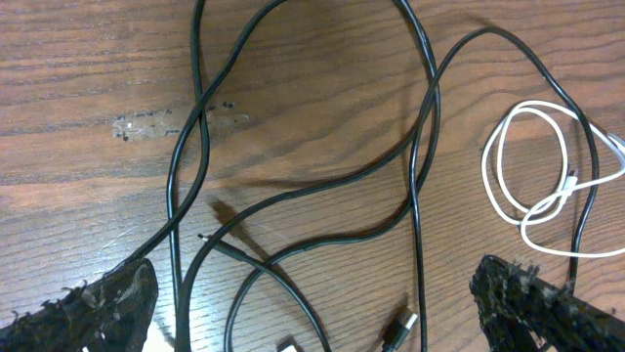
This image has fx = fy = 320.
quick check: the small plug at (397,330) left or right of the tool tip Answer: Right.
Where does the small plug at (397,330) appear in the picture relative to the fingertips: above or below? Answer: Below.
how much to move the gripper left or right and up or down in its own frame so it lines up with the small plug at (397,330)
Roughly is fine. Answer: Right by 0.07 m; down by 0.13 m.
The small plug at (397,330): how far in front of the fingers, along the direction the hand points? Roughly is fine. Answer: About 0.09 m.
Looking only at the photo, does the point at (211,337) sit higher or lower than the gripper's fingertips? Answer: Lower.
